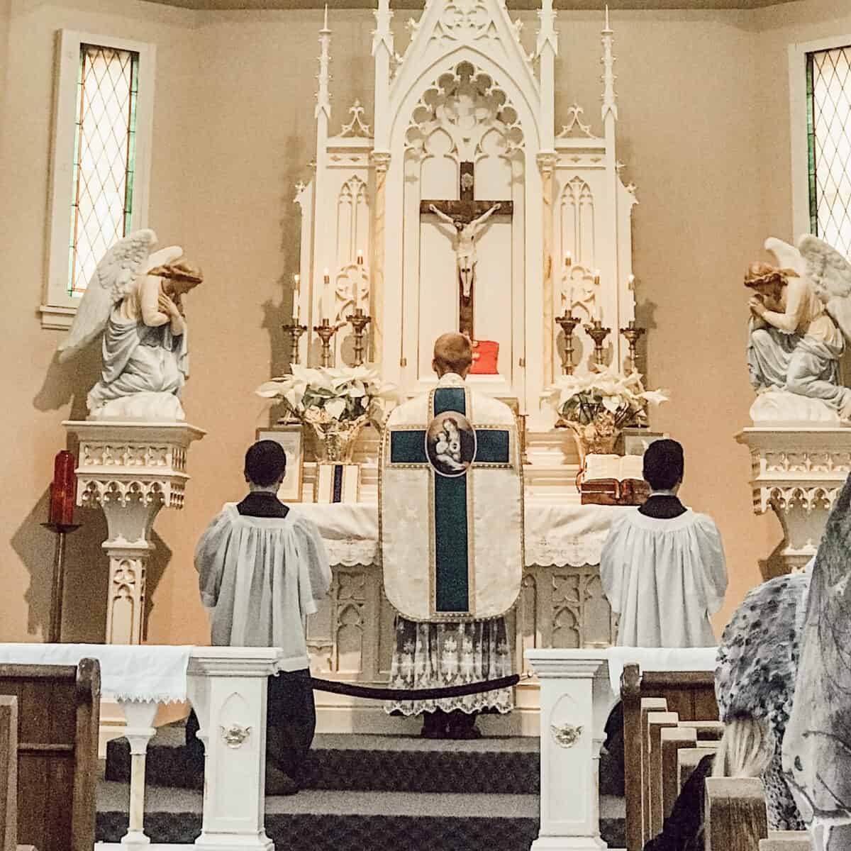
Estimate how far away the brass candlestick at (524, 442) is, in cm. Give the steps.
Edge pixels: (521, 414), (525, 464)
Real size: about 32.2 cm
Size in pixels = sqrt((525 - 521)^2 + (464 - 414)^2) = 50 px
Focal length: about 1350 px
Depth = focal length * real size / size in pixels = 1350 * 32.2 / 50 = 869.4 cm
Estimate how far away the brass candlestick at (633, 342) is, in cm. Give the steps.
Edge pixels: (636, 321), (629, 367)
Real size: about 32.1 cm
Size in pixels = sqrt((636 - 629)^2 + (367 - 321)^2) = 47 px
Depth = focal length * real size / size in pixels = 1350 * 32.1 / 47 = 922.0 cm
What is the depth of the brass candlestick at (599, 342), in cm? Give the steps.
Edge pixels: (591, 320), (604, 364)
Real size: about 31.5 cm
Size in pixels = sqrt((604 - 591)^2 + (364 - 320)^2) = 46 px
Depth = focal length * real size / size in pixels = 1350 * 31.5 / 46 = 924.5 cm
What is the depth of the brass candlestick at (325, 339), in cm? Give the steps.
Edge pixels: (329, 320), (320, 364)
Real size: about 31.2 cm
Size in pixels = sqrt((329 - 320)^2 + (364 - 320)^2) = 45 px
Depth = focal length * real size / size in pixels = 1350 * 31.2 / 45 = 936.0 cm
